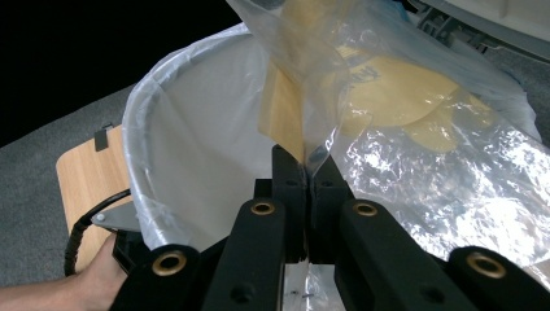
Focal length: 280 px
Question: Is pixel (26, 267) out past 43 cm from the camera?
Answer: Yes.

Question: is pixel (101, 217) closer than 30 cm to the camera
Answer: Yes.

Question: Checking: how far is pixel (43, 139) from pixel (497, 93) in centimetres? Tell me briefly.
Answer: Close to 174.7 cm.

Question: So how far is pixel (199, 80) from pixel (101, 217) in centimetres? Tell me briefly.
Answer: approx 12.9 cm

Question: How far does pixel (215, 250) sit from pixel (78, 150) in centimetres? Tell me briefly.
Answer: ~52.7 cm

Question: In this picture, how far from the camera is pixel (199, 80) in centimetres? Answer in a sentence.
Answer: I'd say 21.2 cm.

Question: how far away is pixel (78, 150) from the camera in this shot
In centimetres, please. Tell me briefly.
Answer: 48.2 cm, roughly.

